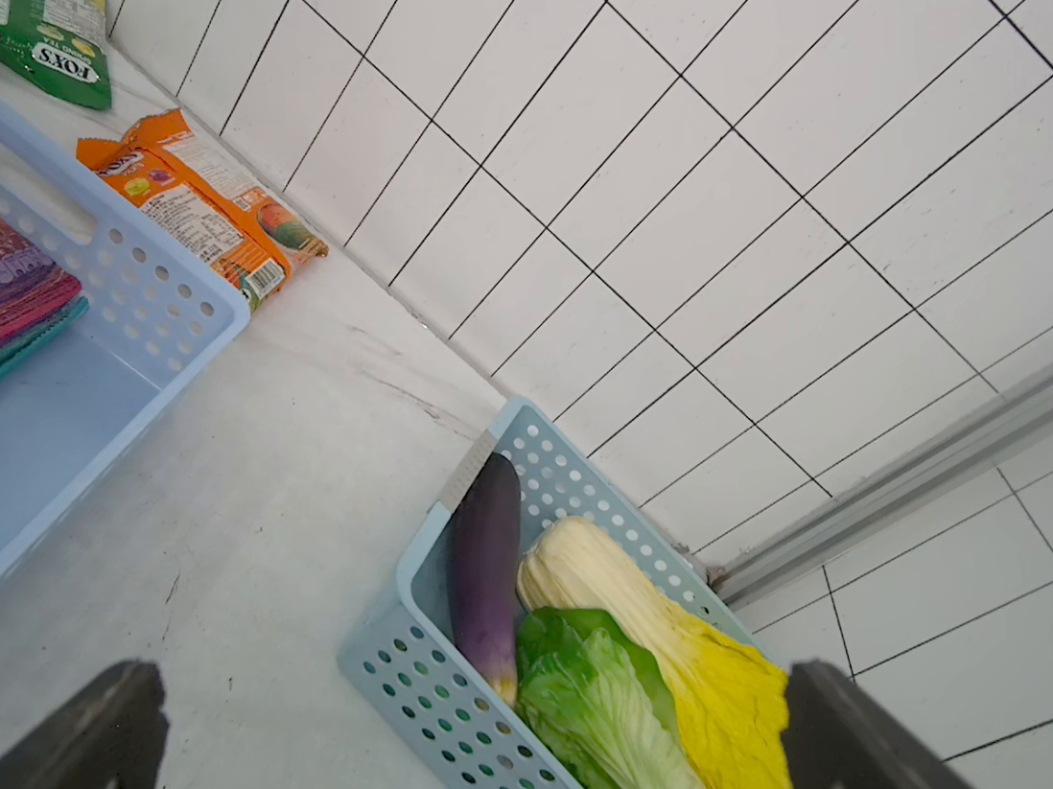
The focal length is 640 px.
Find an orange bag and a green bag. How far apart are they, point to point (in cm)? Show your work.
Orange bag: pixel (176, 174), depth ≈ 48.3 cm
Green bag: pixel (23, 3), depth ≈ 50.5 cm
Difference across the image ≈ 18.5 cm
Depth difference = 50.5 − 48.3 = 2.2 cm
Distance = √(difference across the image² + depth difference²) = √(18.5² + 2.2²) = 18.6 cm
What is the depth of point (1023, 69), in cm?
43.7
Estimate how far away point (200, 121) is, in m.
0.629
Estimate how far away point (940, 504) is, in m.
0.551
